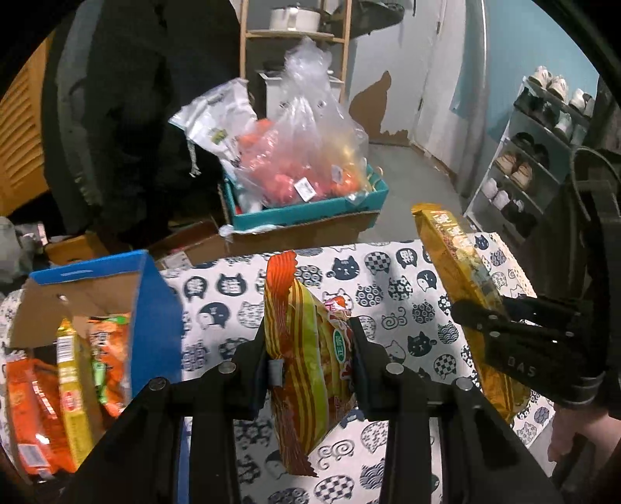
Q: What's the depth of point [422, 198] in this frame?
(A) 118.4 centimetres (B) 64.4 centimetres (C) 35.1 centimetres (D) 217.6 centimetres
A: A
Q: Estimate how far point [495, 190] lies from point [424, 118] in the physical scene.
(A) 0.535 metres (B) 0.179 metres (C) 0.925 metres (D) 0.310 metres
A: C
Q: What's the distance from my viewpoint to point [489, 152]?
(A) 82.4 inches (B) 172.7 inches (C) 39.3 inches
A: C
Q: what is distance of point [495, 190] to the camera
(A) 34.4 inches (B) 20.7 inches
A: A
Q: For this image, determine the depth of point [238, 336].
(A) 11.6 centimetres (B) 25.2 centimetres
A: B
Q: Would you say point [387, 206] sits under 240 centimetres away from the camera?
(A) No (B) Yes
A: B
